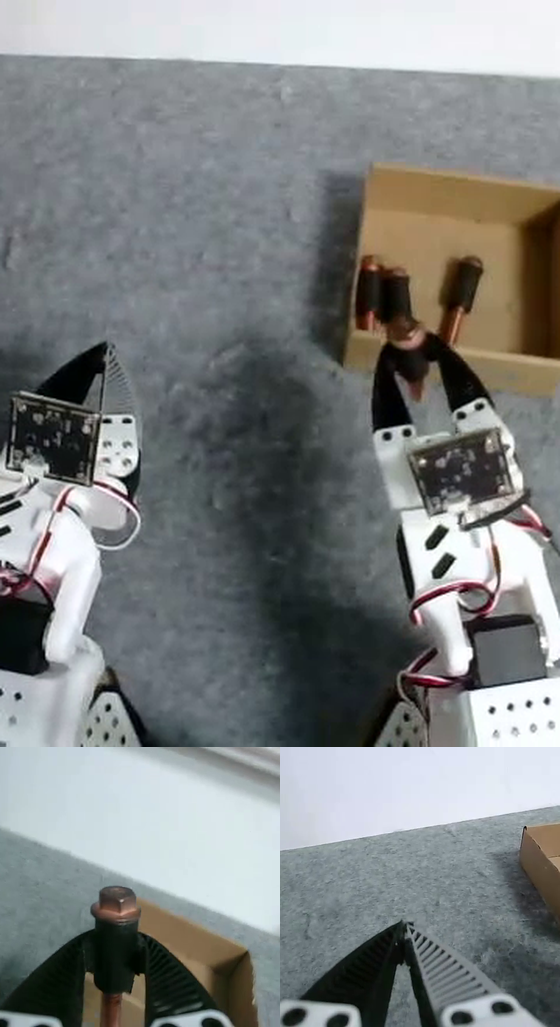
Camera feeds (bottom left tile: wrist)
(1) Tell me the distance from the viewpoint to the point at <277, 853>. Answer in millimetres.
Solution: 423mm
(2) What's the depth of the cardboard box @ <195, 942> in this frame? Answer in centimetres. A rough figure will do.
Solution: 33cm
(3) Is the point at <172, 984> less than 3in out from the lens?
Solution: no
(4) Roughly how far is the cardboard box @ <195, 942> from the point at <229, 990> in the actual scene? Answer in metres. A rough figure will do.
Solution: 0.06m
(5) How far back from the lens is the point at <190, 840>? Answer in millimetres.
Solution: 438mm
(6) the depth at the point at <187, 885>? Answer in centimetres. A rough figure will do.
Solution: 47cm
